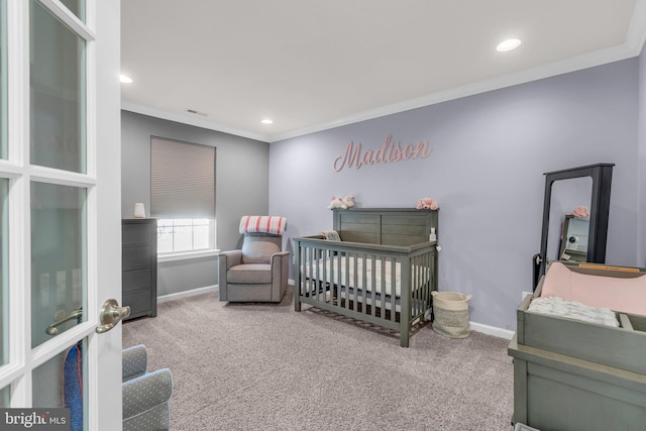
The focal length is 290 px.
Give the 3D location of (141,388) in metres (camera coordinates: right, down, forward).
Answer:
(-0.72, 0.69, 1.14)

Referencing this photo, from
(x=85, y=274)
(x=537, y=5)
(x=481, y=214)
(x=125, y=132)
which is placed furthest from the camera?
(x=125, y=132)

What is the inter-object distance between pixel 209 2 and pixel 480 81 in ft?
7.77

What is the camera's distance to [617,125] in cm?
215

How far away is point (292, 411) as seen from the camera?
166 cm

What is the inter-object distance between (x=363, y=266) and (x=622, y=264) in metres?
1.93

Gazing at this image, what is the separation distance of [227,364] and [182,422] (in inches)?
23.1

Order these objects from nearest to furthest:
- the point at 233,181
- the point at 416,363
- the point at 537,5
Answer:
the point at 537,5 → the point at 416,363 → the point at 233,181

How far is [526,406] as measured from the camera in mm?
898

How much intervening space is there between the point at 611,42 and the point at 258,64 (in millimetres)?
2634

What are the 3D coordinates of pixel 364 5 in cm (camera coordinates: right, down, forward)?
(25, -126, 172)

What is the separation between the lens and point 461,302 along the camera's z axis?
261 cm

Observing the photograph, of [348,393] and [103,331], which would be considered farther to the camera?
[348,393]

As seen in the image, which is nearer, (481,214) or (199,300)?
(481,214)

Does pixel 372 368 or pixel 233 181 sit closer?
pixel 372 368

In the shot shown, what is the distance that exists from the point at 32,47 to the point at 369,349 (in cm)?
253

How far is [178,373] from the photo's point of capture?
204cm

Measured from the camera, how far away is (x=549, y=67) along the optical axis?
2373 mm

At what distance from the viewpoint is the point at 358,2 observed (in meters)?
1.69

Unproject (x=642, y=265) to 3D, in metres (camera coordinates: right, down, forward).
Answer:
(2.21, 0.35, 1.98)

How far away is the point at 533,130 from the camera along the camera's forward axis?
8.16ft

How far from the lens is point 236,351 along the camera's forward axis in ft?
7.72

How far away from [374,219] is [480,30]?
6.81 feet
